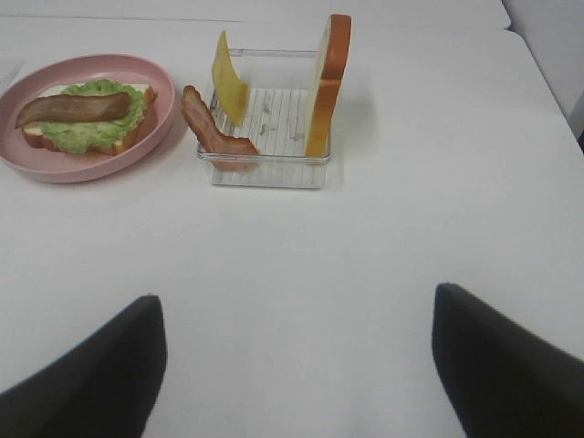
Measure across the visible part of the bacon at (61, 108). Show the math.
Real size ≈ 12.2 cm
Edge pixels: (19, 112), (129, 104)
Apparent size = √((129 − 19)² + (112 − 104)²) = 110 px
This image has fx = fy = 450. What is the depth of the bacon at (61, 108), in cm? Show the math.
Depth = focal length × real size / apparent size = 450 × 12.2 / 110 = 49.9 cm
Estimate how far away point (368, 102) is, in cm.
56.7
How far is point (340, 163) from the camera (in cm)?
49.9
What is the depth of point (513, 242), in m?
0.429
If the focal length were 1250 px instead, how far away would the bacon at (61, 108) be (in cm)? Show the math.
Depth = focal length × real size / apparent size = 1250 × 12.2 / 110 = 138.6 cm
